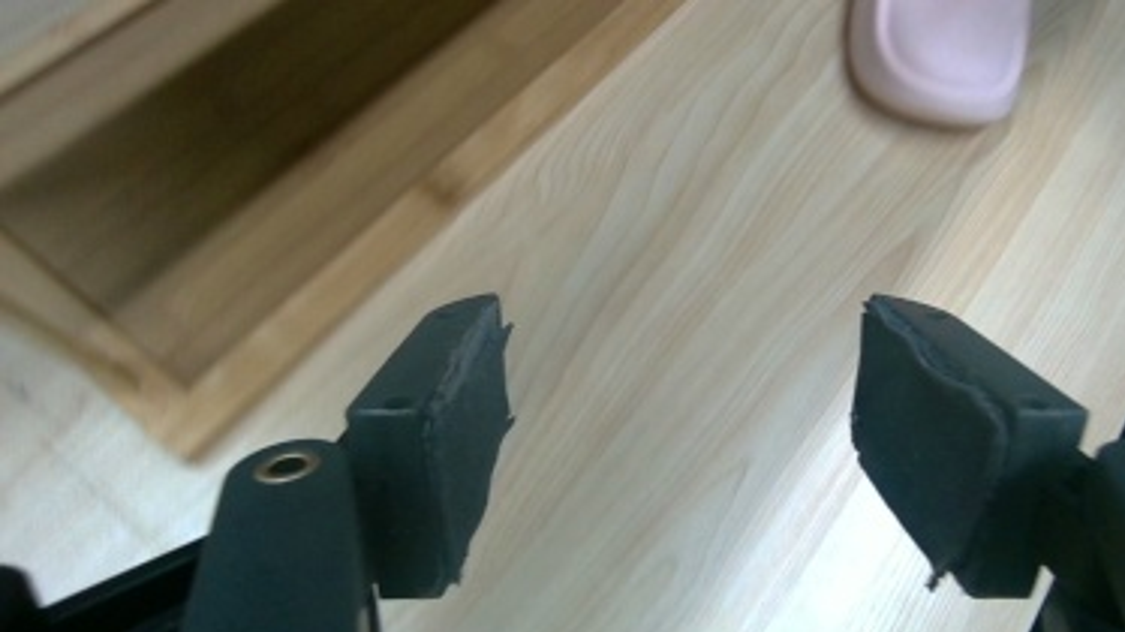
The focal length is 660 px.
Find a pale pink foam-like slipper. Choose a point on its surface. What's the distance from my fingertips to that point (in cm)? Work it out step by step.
Where the fingertips would meet: pixel (666, 333), depth ≈ 10.8 cm
Pale pink foam-like slipper: pixel (936, 49), depth ≈ 32.8 cm
Ahead = object depth - fingertip depth = 32.8 - 10.8 = 22.0 cm
Right of the fingertips ≈ 14.7 cm
Down from the fingertips ≈ -15.3 cm
Distance = √(ahead² + right² + down²) = √(22.0² + 14.7² + (-15.3)²) = 30.6 cm
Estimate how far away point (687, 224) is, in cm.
31.4
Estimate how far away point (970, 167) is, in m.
0.34
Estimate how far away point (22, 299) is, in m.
0.27
